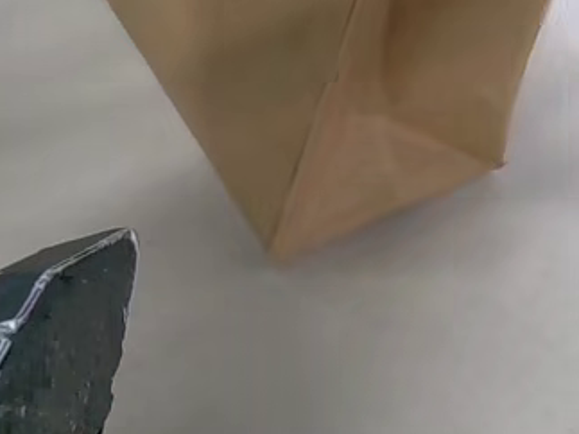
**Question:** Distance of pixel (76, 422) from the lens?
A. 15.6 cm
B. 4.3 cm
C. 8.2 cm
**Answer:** C

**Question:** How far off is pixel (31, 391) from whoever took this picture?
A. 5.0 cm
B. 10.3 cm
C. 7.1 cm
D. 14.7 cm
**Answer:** C

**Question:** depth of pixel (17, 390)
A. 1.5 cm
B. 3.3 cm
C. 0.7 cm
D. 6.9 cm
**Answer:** D

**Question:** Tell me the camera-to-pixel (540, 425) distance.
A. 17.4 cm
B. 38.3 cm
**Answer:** A

